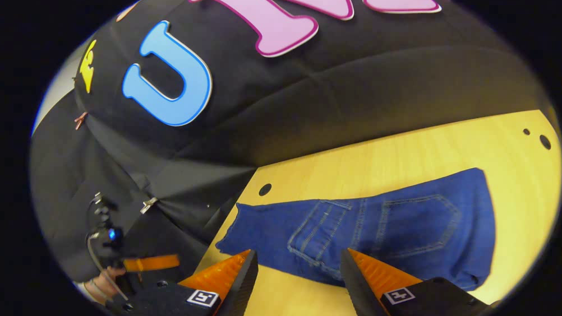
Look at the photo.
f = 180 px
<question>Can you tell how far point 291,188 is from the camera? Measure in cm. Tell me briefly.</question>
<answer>Roughly 48.8 cm from the viewpoint.</answer>
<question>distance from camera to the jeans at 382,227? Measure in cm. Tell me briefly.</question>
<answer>Approximately 21.8 cm.</answer>
